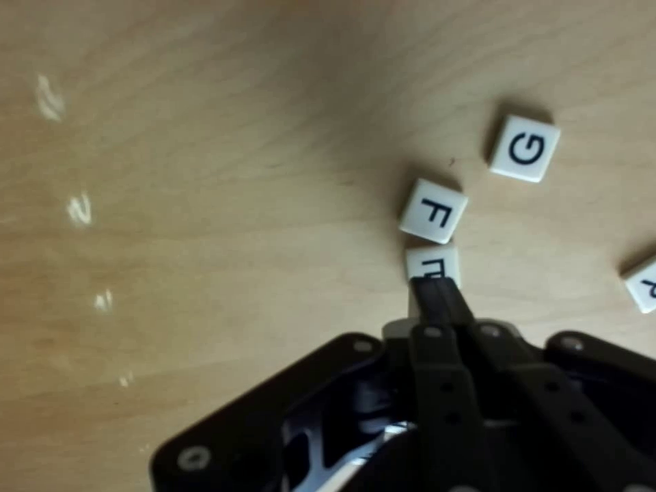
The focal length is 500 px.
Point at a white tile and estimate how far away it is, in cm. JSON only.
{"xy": [528, 139], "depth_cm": 16.1}
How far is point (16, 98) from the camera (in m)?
0.155
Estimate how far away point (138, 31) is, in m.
0.149
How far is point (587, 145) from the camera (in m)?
0.168
